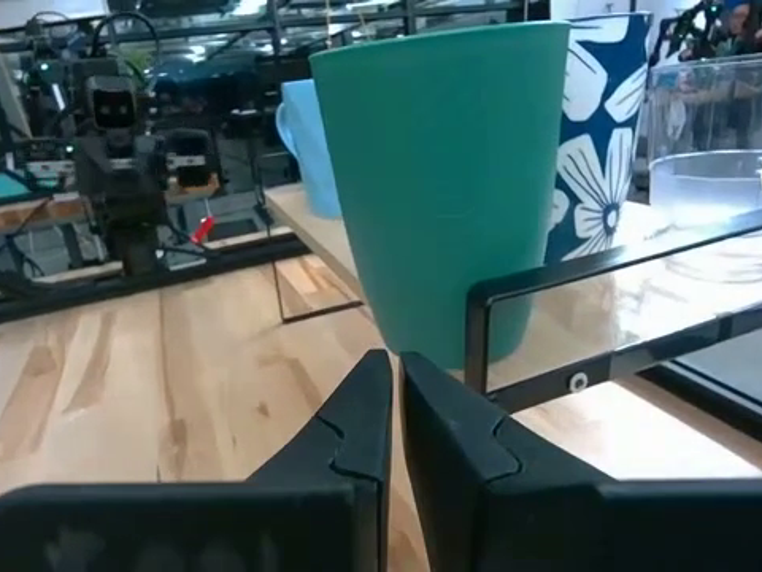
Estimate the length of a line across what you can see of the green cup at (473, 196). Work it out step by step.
True span ~ 6.5 cm
Endpoints: (344, 216), (553, 184)
Span in pixels = sqrt((553 - 344)**2 + (216 - 184)**2) = 211 px
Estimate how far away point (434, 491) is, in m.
0.083
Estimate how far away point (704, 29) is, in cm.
326.1
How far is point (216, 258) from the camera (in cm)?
74.3
